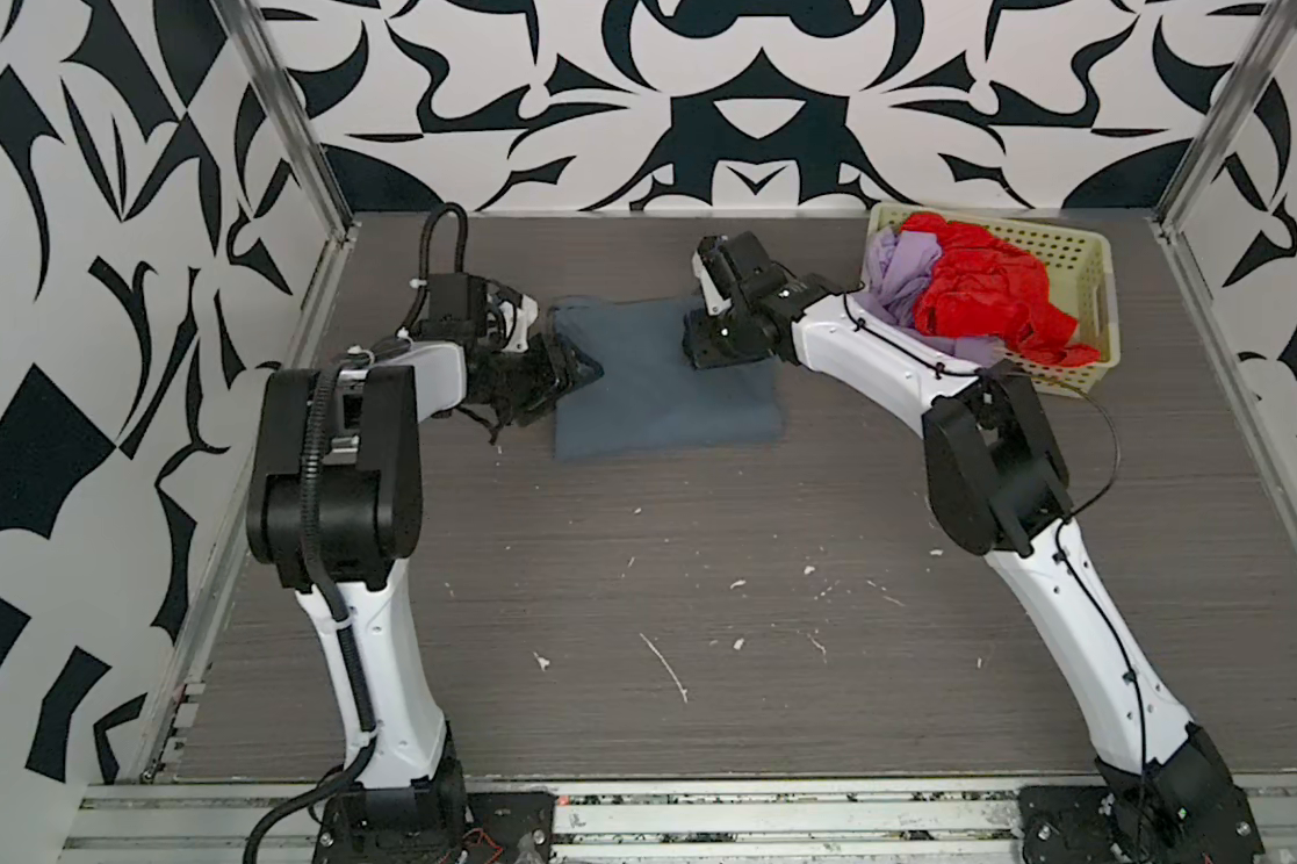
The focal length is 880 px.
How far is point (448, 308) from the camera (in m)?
0.864
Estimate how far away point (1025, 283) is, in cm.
104.1
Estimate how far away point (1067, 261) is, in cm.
114.1
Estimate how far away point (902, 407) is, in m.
0.712
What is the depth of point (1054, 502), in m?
0.671
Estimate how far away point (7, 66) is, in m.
0.699
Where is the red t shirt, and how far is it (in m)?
(980, 287), 1.003 m
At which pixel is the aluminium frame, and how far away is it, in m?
(175, 837), 0.765 m
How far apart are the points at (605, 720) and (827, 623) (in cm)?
23.3
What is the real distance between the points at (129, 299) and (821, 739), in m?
0.779
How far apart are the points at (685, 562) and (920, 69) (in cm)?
66.3
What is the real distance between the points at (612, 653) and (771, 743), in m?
0.173
